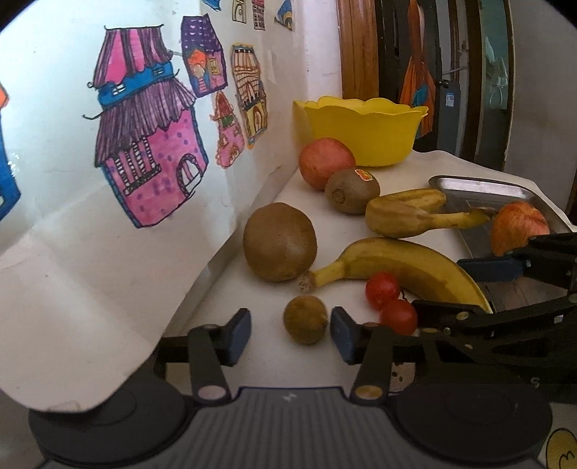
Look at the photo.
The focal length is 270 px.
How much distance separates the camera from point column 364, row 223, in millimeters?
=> Somewhere near 267 millimeters.
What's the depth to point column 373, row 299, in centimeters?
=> It's 16.9 centimeters away.
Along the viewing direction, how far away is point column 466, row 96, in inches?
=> Point column 466, row 96 sits about 65.3 inches away.
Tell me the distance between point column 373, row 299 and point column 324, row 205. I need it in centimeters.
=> ~15.8 centimeters
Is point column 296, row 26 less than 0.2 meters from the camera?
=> No
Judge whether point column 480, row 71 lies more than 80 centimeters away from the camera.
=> Yes
